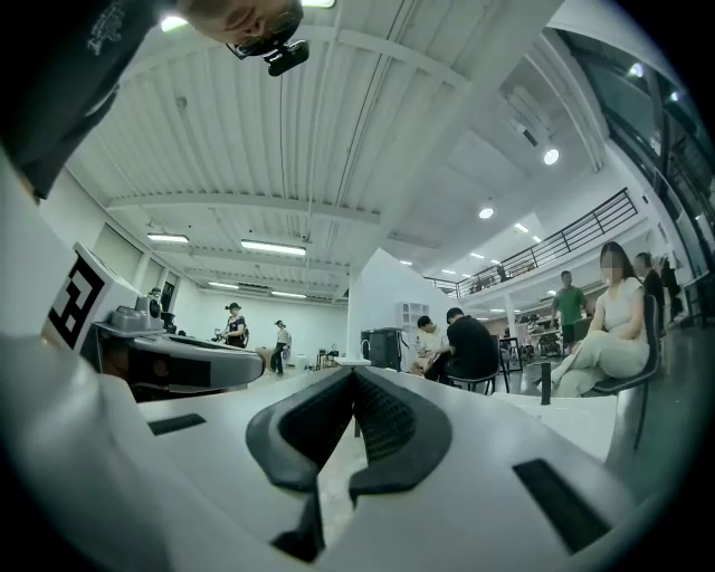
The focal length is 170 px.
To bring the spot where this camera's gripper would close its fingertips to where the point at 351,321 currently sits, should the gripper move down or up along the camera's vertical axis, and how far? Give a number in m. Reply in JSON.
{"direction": "down", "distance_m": 0.663}

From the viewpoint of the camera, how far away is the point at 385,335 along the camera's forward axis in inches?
112.03

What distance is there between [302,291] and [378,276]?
237.4cm

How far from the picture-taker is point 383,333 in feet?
9.455

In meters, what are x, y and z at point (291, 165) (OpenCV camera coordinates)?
(-0.714, -1.347, 1.615)

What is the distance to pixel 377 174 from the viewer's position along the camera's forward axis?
1742 millimetres

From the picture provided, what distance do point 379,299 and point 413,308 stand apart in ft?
3.481

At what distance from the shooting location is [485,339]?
1328mm

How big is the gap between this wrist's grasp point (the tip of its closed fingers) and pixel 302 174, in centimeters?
220.2

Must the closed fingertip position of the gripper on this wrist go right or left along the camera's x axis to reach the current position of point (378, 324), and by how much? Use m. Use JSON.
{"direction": "right", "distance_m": 0.565}

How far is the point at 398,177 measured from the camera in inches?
68.03

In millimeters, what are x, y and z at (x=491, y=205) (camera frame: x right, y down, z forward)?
(5067, -2979, 4934)

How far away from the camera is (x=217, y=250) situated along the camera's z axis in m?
3.352

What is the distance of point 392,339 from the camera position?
284.2cm

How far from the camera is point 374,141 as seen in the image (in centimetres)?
135.5

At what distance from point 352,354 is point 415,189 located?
9.389ft

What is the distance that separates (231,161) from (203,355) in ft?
7.829

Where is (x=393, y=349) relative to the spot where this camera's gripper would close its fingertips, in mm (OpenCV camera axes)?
(688, 1054, 2677)

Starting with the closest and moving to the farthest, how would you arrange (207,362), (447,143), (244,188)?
(207,362) < (447,143) < (244,188)

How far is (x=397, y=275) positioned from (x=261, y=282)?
404.2 centimetres

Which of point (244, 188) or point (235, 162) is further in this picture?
point (244, 188)

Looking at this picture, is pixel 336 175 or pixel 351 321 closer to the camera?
pixel 336 175

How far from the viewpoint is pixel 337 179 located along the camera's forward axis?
1821mm

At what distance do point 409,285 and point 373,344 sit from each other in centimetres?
238.7

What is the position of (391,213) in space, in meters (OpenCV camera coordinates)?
(0.479, -0.919, 2.061)

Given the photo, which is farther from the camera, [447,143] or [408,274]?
[408,274]

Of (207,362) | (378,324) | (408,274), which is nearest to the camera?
(207,362)
